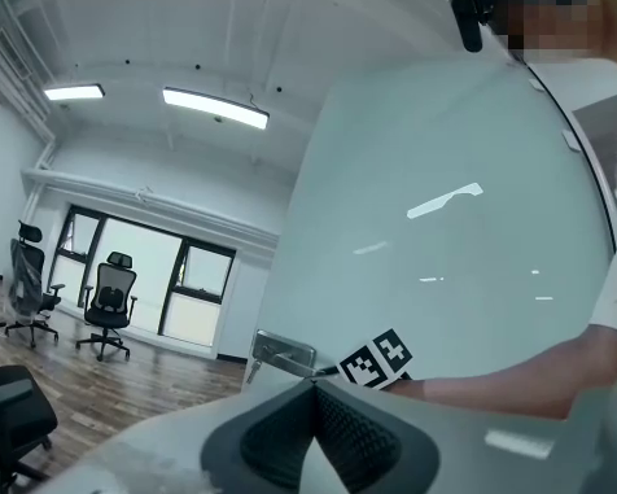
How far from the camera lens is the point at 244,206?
2.90 m

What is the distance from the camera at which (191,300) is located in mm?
2645

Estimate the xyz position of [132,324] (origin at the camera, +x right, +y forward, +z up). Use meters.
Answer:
(-2.709, 2.243, -1.085)

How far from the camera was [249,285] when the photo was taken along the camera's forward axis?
2.80m

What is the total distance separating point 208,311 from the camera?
2692 mm

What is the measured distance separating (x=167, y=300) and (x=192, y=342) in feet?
2.49

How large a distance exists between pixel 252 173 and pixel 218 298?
2044 millimetres

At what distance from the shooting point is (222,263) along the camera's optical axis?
291.8 centimetres

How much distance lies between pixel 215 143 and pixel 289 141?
3.865 ft

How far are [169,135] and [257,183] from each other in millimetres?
1513

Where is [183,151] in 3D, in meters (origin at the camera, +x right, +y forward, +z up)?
(-1.924, 2.696, 1.561)

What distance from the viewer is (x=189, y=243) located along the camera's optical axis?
9.162ft

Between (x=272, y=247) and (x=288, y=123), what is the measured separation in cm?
170.6

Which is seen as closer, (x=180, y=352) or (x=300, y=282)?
(x=300, y=282)

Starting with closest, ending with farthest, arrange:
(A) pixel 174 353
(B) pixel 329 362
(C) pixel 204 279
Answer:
(B) pixel 329 362 < (A) pixel 174 353 < (C) pixel 204 279

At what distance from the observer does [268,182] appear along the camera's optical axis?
10.246 feet

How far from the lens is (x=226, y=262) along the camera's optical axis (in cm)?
294.6

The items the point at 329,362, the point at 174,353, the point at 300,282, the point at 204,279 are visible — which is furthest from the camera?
the point at 204,279

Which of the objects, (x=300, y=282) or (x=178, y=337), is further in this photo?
(x=178, y=337)

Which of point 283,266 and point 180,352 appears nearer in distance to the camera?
point 283,266

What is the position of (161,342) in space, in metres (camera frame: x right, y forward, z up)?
(-2.121, 2.187, -1.296)

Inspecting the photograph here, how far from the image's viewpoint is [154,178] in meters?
2.48

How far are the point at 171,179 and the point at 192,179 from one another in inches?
12.40
